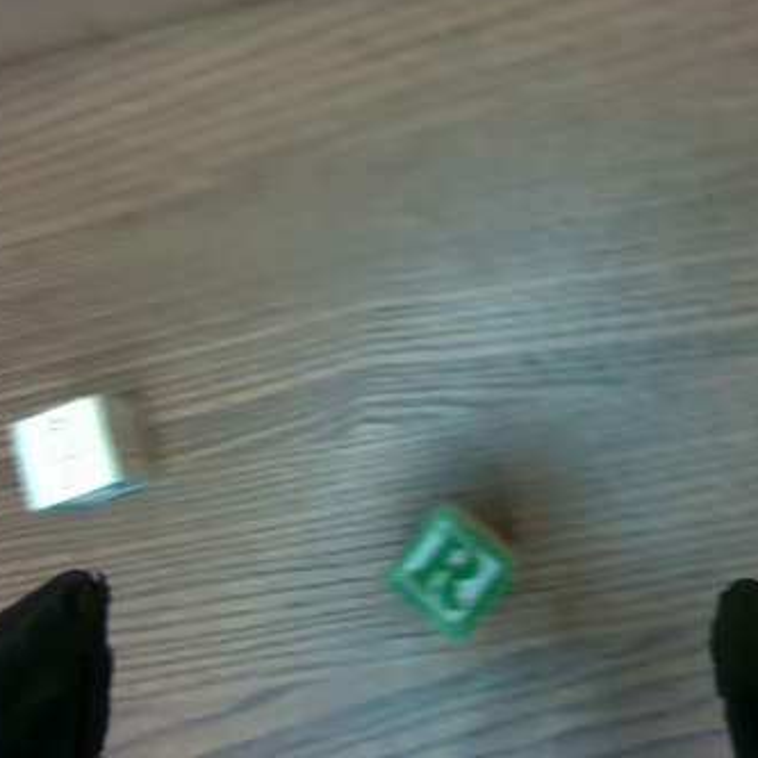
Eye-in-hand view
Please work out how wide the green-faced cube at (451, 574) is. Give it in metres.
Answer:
0.029
